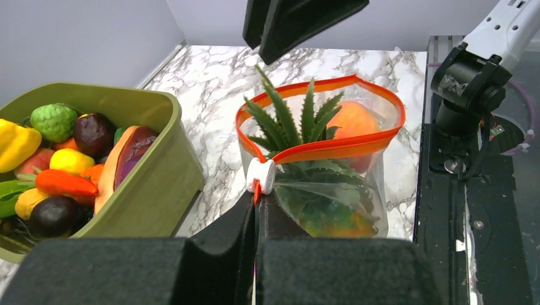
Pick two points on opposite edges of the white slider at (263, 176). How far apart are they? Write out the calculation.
Physical span ≈ 1.2 cm
Endpoints: (247, 173), (274, 178)
Span in pixels = √((274 - 247)² + (178 - 173)²) = 27 px
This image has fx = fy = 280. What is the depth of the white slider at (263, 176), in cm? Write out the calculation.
Distance = focal length · physical span / span in pixels = 280 · 1.2 / 27 = 12.4 cm
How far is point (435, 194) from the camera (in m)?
0.419
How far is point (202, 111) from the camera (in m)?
0.656
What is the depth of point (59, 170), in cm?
44.6
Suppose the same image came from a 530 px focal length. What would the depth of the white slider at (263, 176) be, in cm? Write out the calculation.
Distance = focal length · physical span / span in pixels = 530 · 1.2 / 27 = 23.6 cm
